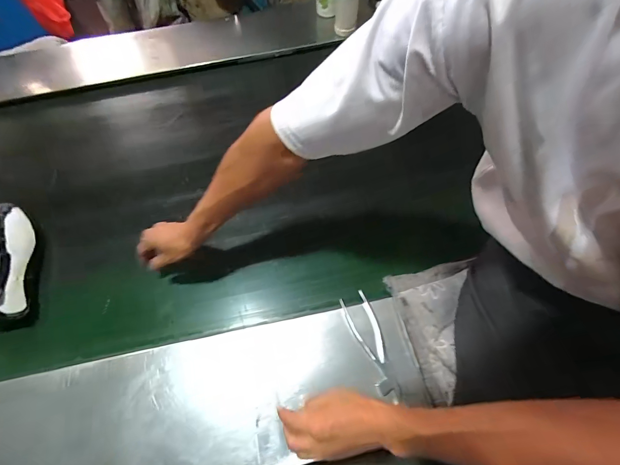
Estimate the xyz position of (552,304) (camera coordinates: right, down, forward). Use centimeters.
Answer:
(31.0, 9.3, 41.7)

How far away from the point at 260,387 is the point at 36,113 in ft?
3.051

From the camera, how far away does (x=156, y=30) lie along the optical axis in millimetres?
908

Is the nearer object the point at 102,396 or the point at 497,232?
the point at 497,232

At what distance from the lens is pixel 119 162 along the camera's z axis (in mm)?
782

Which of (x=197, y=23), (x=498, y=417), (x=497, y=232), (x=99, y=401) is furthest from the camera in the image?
(x=197, y=23)

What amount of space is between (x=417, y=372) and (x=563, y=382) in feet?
0.641

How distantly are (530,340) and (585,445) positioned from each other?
14.3 centimetres

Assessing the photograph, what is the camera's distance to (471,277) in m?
0.466

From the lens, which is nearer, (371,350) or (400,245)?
(371,350)

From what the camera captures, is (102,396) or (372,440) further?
(102,396)

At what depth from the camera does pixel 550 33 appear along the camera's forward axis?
0.613 feet

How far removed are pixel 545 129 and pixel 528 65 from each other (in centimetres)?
5.0

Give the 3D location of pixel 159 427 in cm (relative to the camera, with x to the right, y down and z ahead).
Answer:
(-25.0, 32.0, 50.6)

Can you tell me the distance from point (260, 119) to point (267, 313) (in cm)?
38.7

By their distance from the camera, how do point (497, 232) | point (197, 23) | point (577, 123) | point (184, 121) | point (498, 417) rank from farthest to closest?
point (197, 23), point (184, 121), point (497, 232), point (498, 417), point (577, 123)

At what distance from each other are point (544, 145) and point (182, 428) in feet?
1.998

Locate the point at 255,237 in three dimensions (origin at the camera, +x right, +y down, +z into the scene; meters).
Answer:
(-0.120, 0.012, 0.672)

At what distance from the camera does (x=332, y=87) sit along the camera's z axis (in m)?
0.301

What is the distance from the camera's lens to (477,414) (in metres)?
0.358

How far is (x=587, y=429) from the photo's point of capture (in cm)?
29.9

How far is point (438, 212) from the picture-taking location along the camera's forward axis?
0.625 meters

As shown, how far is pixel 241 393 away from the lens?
538 millimetres
